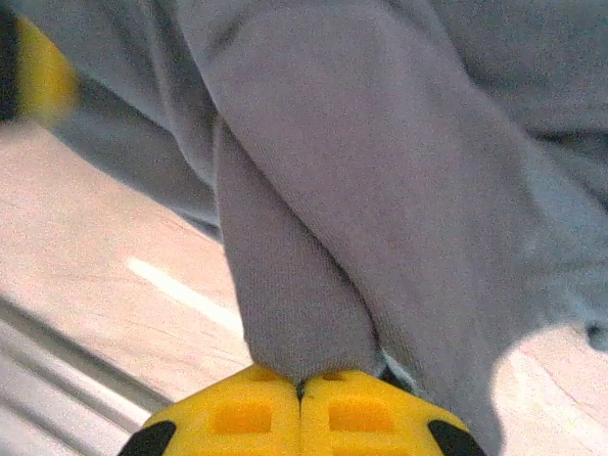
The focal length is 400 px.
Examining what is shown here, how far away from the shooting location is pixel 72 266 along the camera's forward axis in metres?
0.238

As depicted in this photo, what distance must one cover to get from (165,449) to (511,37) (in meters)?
0.195

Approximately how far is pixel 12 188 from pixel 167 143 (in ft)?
0.383

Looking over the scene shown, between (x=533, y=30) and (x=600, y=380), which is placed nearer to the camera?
(x=533, y=30)

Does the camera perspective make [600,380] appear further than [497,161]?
Yes

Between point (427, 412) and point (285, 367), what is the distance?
0.029m

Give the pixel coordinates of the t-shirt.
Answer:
(380,184)

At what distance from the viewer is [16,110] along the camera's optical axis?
14.4 cm

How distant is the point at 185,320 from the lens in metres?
0.229

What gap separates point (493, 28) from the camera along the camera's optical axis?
0.172 m

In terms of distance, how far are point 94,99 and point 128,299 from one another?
4.46 inches

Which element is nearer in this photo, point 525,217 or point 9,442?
point 525,217

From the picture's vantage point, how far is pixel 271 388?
0.243 ft

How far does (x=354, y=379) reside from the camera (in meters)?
0.077

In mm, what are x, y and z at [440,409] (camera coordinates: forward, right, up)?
(67, 23, -30)

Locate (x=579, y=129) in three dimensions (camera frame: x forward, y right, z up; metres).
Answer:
(0.174, 0.118, 0.042)

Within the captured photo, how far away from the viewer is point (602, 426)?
20.2 cm

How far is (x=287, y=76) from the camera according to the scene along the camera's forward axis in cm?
13.9
